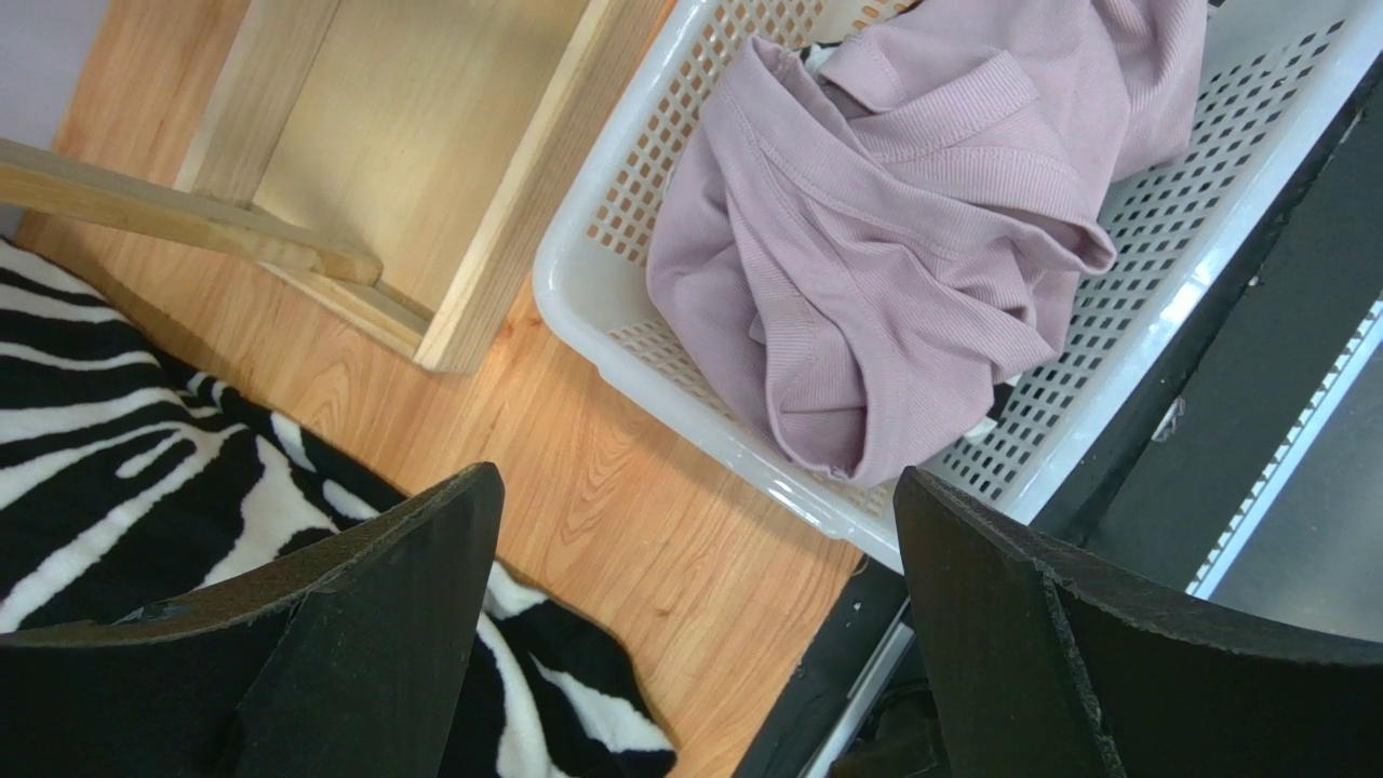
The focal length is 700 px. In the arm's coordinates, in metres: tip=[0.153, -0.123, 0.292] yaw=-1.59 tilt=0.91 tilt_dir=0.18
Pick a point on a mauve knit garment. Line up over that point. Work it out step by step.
Mauve knit garment: at (881, 239)
Spot straight below the gripper: (788, 443)
Gap right in the picture ≈ 0.038 m
Gap up in the picture ≈ 0.089 m
Picture right, in the arm's axes = (cos(yaw), sin(yaw)) = (cos(-1.59), sin(-1.59)) = (-0.019, -1.000)
Picture up, in the arm's axes = (-sin(yaw), cos(yaw)) = (1.000, -0.019)
Move = gap right · picture right + gap up · picture up = 0.038 · (-0.019, -1.000) + 0.089 · (1.000, -0.019) = (0.088, -0.040) m
Goal = tip + move = (0.153, -0.123) + (0.088, -0.040) = (0.241, -0.163) m
Distance to move = √(0.088² + (-0.040)²) = 0.097 m
Lined up to begin with (within 0.02 m)? 0.097 ≥ 0.02, so no
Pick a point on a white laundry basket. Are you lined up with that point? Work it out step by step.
White laundry basket: at (1289, 50)
Spot straight below the gripper: (788, 443)
Gap right in the picture ≈ 0.217 m
Gap up in the picture ≈ 0.178 m
Picture right, in the arm's axes = (cos(yaw), sin(yaw)) = (cos(-1.59), sin(-1.59)) = (-0.019, -1.000)
Picture up, in the arm's axes = (-sin(yaw), cos(yaw)) = (1.000, -0.019)
Move = gap right · picture right + gap up · picture up = 0.217 · (-0.019, -1.000) + 0.178 · (1.000, -0.019) = (0.174, -0.220) m
Goal = tip + move = (0.153, -0.123) + (0.174, -0.220) = (0.327, -0.343) m
Distance to move = √(0.174² + (-0.220)²) = 0.280 m
Lined up (within 0.02 m)? 0.280 ≥ 0.02, so no
